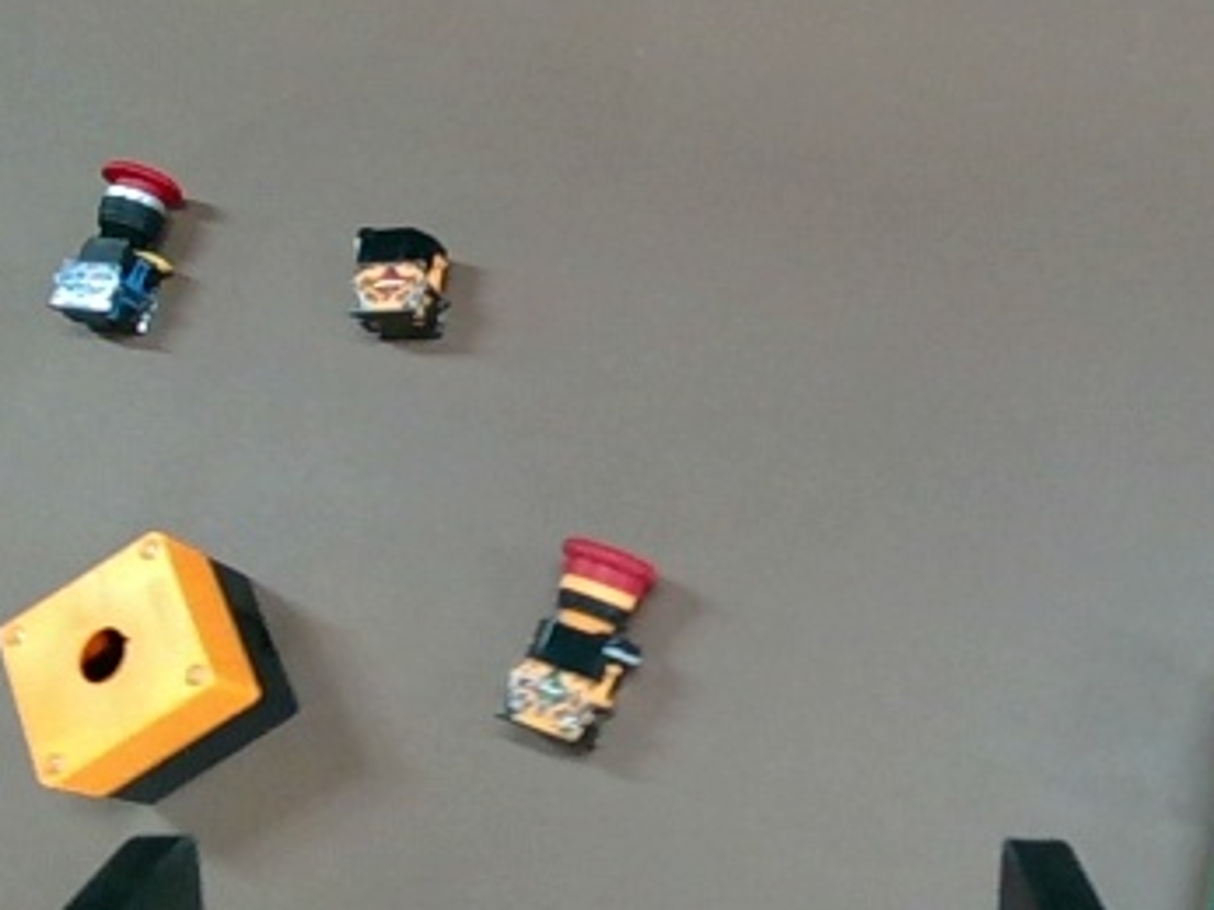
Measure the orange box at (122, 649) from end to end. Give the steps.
Real size ≈ 8.8 cm
Edges: (78, 579), (197, 769)
Apparent size = √((197 - 78)² + (769 - 579)²) = 224 px
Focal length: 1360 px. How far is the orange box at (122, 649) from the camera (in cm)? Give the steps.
Depth = focal length · real size / apparent size = 1360 · 8.8 / 224 = 53.4 cm
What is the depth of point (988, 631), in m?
0.502
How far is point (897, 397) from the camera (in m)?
0.545
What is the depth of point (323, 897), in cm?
52.5
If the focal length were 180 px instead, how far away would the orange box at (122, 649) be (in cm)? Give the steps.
Depth = focal length · real size / apparent size = 180 · 8.8 / 224 = 7.1 cm
